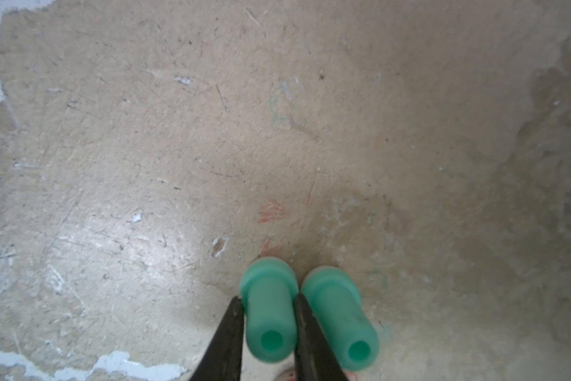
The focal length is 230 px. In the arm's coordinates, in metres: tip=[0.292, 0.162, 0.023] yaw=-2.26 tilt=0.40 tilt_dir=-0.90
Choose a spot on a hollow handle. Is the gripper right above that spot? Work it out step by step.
Hollow handle: at (268, 323)
Going straight down, the gripper lands at: (267, 308)
Error right in the image ≈ -0.002 m
Error up in the image ≈ 0.007 m (as if seen from straight overhead; perspective puts the point's pixel below the landing spot)
Image right, in the arm's axes = (cos(yaw), sin(yaw)) = (cos(-2.26), sin(-2.26)) = (-0.636, -0.772)
Image up, in the arm's axes = (-sin(yaw), cos(yaw)) = (0.772, -0.636)
Move = error right · image right + error up · image up = -0.002 · (-0.636, -0.772) + 0.007 · (0.772, -0.636) = (0.007, -0.003) m
Goal = tip + move = (0.292, 0.162) + (0.007, -0.003) = (0.299, 0.159) m
Distance to move = √(0.007² + (-0.003)²) = 0.008 m
Lined up (within 0.02 m)? 0.008 < 0.02, so yes
